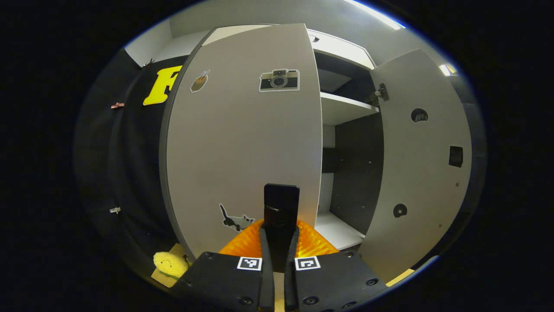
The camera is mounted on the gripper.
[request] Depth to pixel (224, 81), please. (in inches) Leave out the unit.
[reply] 6.6
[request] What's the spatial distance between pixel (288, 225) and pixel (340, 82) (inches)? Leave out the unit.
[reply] 21.6
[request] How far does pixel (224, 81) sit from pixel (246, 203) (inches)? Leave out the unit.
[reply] 7.8
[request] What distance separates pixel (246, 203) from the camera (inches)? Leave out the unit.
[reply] 6.3
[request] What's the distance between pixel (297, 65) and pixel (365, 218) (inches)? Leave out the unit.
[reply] 18.9
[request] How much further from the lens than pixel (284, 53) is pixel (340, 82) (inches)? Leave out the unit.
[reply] 10.5
